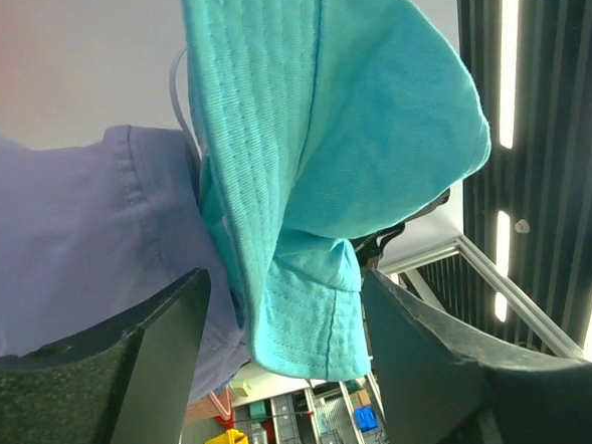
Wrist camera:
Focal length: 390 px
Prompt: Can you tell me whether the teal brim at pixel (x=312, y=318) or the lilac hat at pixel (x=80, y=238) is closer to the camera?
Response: the lilac hat

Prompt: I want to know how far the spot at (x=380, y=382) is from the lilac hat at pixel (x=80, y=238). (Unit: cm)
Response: 11.6 cm

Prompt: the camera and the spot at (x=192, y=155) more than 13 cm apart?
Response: yes

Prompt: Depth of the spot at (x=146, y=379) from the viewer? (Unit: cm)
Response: 8.5 cm

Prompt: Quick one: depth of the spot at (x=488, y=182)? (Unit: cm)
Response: 309.9 cm

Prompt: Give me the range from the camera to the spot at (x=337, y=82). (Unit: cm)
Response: 13.7 cm

